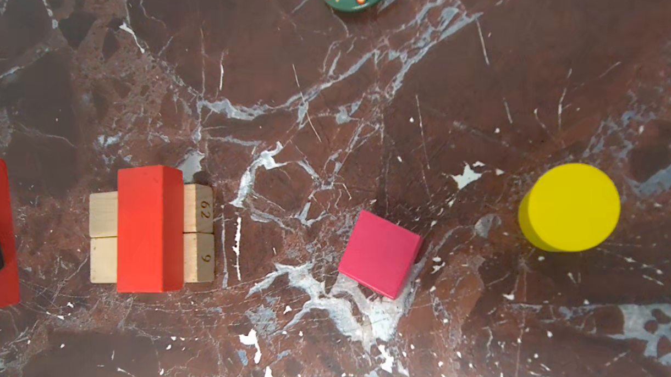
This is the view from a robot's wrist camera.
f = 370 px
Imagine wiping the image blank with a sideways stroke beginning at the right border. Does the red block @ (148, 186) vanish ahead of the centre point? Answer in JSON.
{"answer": "no"}
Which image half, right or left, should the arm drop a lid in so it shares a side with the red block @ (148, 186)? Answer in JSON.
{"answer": "left"}
